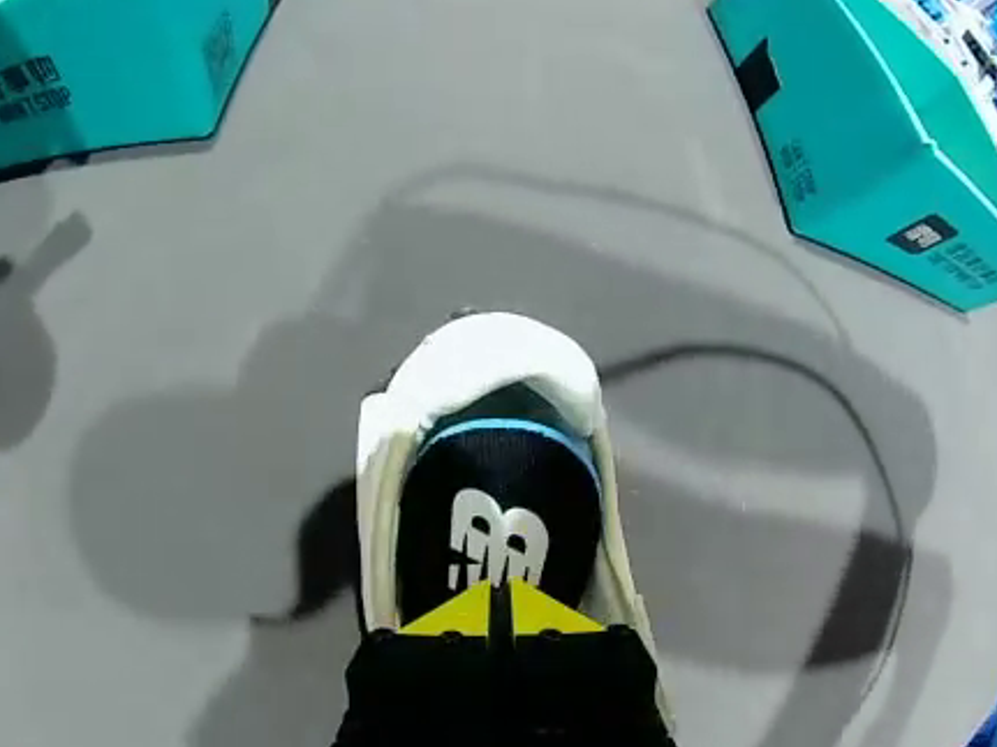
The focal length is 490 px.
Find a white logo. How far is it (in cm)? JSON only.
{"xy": [503, 544], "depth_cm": 13.8}
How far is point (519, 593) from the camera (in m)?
0.098
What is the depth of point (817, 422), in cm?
28.2
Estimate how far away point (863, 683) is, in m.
0.264
